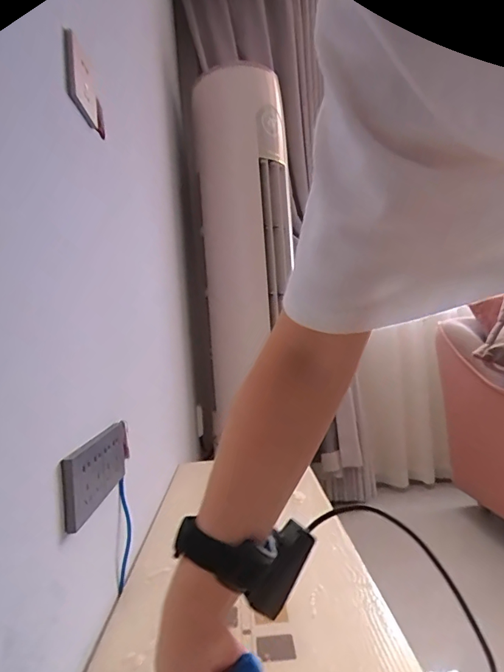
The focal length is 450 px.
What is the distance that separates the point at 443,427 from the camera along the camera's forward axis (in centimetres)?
218.5

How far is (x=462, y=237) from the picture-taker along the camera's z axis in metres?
0.239

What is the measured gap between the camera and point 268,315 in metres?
1.705

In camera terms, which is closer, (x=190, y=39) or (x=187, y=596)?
(x=187, y=596)

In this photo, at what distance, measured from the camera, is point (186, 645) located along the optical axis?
0.305 m

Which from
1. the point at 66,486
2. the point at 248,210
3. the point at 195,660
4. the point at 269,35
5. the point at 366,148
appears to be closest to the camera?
the point at 366,148

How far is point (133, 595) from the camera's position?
0.612 m

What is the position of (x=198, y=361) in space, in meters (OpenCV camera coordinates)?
(-0.227, 0.107, 1.914)

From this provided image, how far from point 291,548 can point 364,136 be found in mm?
294

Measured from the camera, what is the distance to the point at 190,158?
2198 mm

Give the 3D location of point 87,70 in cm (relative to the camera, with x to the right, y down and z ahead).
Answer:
(-22.2, -35.7, 61.1)

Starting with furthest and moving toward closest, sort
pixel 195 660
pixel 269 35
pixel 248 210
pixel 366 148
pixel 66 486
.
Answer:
1. pixel 269 35
2. pixel 248 210
3. pixel 66 486
4. pixel 195 660
5. pixel 366 148

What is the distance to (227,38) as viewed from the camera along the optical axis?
1.963 m

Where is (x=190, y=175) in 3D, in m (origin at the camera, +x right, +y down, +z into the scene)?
(-0.300, -0.779, 2.205)

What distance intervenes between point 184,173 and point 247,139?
1.990 feet

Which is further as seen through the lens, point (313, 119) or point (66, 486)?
point (313, 119)

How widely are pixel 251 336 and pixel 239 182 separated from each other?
55.4cm

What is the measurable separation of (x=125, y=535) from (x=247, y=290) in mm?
1133

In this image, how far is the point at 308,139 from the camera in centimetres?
208.5

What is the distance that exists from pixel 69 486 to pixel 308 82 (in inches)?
82.85

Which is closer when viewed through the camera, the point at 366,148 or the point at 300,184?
the point at 366,148

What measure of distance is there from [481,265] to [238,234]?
141.9 cm

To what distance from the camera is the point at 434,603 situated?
1224 millimetres
